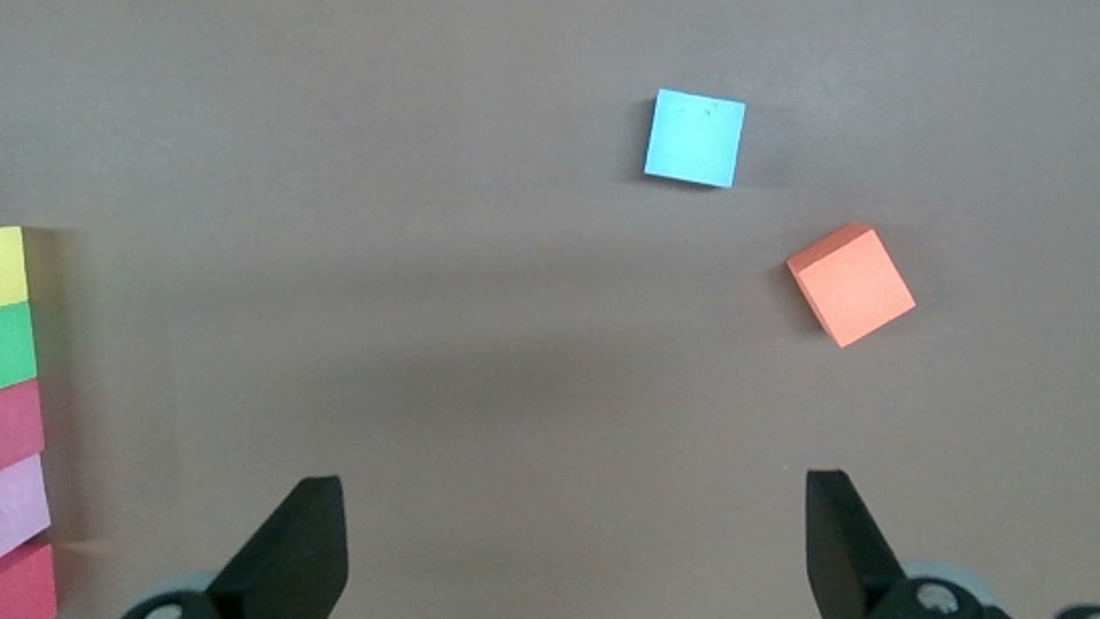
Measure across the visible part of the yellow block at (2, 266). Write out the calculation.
Physical span ≈ 5.9 cm
Endpoints: (2, 229), (2, 306)
Span in pixels = 306 − 229 = 77 px
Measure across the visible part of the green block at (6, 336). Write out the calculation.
Physical span ≈ 6.2 cm
Endpoints: (6, 306), (6, 387)
Span in pixels = 387 − 306 = 81 px
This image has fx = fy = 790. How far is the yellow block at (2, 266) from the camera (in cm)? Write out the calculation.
Depth = focal length × physical span ÷ span in pixels = 790 × 5.9 ÷ 77 = 60.5 cm
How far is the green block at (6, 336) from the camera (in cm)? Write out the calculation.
Depth = focal length × physical span ÷ span in pixels = 790 × 6.2 ÷ 81 = 60.5 cm
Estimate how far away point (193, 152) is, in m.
0.609
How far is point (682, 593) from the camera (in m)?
0.618
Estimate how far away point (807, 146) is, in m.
0.598
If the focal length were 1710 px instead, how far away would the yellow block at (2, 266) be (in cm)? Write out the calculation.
Depth = focal length × physical span ÷ span in pixels = 1710 × 5.9 ÷ 77 = 131.0 cm
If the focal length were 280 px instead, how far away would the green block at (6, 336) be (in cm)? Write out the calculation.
Depth = focal length × physical span ÷ span in pixels = 280 × 6.2 ÷ 81 = 21.4 cm
